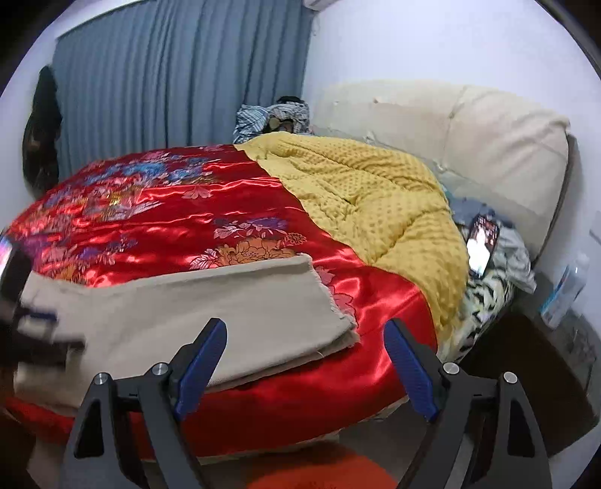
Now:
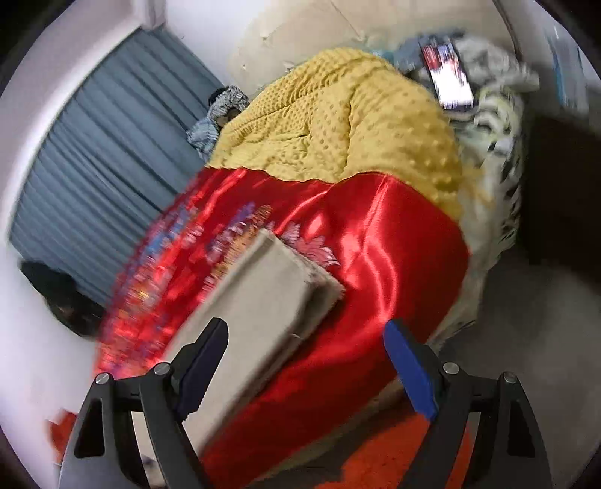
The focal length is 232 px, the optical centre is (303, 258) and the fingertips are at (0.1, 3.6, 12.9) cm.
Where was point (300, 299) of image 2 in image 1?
[339, 331]
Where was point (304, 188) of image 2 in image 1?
[339, 247]
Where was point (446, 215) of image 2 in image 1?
[436, 338]
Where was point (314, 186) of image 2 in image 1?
[350, 253]
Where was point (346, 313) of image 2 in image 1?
[348, 360]
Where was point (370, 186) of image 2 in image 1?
[406, 290]
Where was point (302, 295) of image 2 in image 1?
[341, 330]
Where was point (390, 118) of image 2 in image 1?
[440, 256]
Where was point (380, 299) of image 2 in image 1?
[377, 365]
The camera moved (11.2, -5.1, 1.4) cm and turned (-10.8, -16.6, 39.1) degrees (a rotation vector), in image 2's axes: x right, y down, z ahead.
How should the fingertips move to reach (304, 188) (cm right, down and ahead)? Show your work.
In image 1: (339, 247)
Lens distortion: small
Without the rotation = (339, 247) rotated by (10.8, 16.6, -39.1) degrees = (377, 156)
Shift in x = 377 − 304 = 73 px
Pixels from centre = 377 − 303 = 74 px
Depth = (focal length × move right − pixels from centre × move ahead) / shift = (232 × 11.2 − 74 × 1.4) / 73 = (2598.4 − 103.6) / 73 = 2494.8 / 73 = 34.2 cm
Right of the camera ≈ 0.1 cm
Down from the camera ≈ -10.7 cm
Offset = (right, down, depth) − fingertips = (0.1, -10.7, 34.2) − (0.1, 3.6, 12.9) = (0.0, -14.3, 21.3) cm
Between the fingers? no
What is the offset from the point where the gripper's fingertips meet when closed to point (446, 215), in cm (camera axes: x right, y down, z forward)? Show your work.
In image 1: (436, 338)
Lens distortion: too large to triangulate
Depth ≈ 17.1 cm
Right of the camera ≈ 12.4 cm
Down from the camera ≈ -3.8 cm
Offset = (right, down, depth) − fingertips = (12.4, -3.8, 17.1) − (0.1, 3.6, 12.9) = (12.3, -7.4, 4.2) cm
Between the fingers? no
